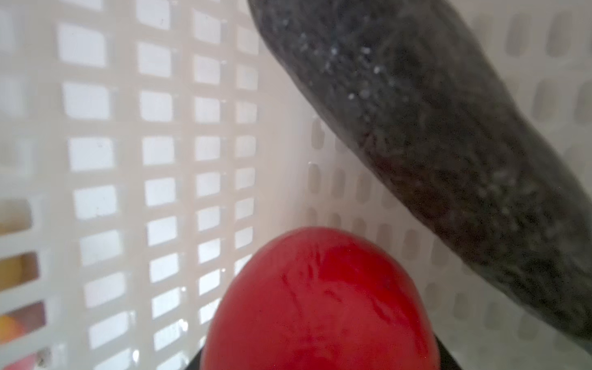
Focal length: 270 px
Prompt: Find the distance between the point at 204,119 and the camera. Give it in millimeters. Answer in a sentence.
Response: From the viewpoint of this photo, the point at 204,119 is 84 millimeters away.

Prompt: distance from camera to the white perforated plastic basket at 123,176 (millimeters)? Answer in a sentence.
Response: The depth of the white perforated plastic basket at 123,176 is 74 millimeters.

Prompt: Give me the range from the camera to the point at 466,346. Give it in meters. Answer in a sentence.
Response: The distance from the camera to the point at 466,346 is 0.093 meters.

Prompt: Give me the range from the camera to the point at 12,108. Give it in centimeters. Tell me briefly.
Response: The point at 12,108 is at a depth of 5.8 centimeters.

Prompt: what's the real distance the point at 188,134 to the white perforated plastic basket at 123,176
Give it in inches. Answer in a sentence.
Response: The direct distance between the point at 188,134 and the white perforated plastic basket at 123,176 works out to 0.8 inches.

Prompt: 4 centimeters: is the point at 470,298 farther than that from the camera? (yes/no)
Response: Yes

